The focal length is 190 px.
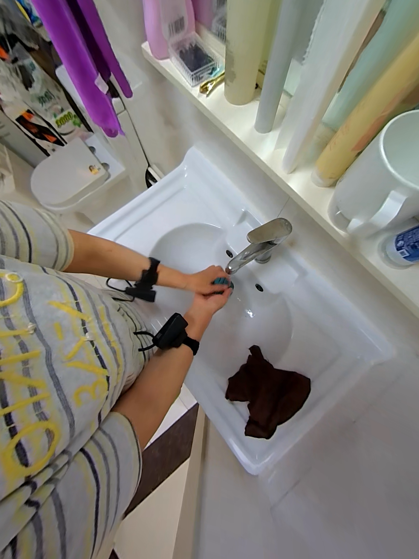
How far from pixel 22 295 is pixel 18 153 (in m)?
2.134

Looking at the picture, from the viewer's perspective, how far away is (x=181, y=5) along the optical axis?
27.8 centimetres

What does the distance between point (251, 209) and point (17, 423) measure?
59.0 centimetres

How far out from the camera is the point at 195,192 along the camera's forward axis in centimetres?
62.3

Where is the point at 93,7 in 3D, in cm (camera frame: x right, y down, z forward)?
(-20.4, -47.8, 32.7)

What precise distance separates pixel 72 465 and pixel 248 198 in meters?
0.611

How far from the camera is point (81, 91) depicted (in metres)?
0.430

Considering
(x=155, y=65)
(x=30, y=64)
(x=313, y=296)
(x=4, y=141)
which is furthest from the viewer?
(x=4, y=141)

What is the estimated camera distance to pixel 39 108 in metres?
1.288

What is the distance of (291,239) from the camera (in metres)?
0.500

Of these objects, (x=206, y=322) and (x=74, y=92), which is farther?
(x=74, y=92)

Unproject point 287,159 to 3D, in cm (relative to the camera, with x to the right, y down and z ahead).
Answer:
(11.0, -16.9, 26.3)

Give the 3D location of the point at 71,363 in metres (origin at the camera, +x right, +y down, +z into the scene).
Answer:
(-0.140, 0.085, 0.189)

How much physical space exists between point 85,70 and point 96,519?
27.54 inches

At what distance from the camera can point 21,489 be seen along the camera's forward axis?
129 mm

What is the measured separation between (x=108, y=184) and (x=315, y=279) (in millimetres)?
1370

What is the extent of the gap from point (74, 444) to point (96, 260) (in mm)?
266

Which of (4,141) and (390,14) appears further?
(4,141)

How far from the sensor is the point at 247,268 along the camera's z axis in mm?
578

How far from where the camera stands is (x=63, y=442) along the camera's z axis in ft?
0.516

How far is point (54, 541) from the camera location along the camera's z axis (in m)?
0.135

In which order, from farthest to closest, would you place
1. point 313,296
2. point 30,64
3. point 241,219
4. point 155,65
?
point 30,64 > point 241,219 > point 313,296 > point 155,65

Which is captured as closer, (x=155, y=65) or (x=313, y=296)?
(x=155, y=65)
